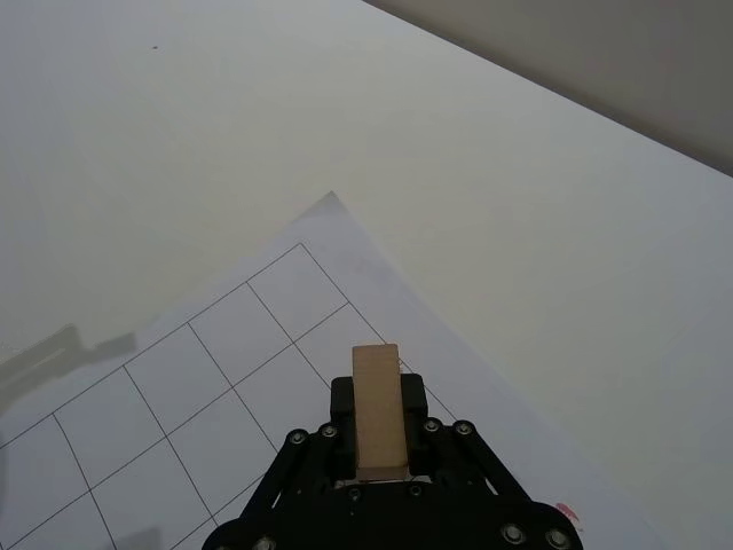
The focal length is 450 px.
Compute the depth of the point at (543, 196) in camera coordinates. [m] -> ~0.233 meters.
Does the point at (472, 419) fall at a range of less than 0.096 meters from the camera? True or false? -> False.
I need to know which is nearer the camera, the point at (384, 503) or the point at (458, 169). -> The point at (384, 503).
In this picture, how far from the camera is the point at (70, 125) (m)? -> ~0.276 meters.
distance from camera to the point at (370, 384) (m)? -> ~0.167 meters.
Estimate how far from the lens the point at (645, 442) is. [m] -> ~0.180 meters.
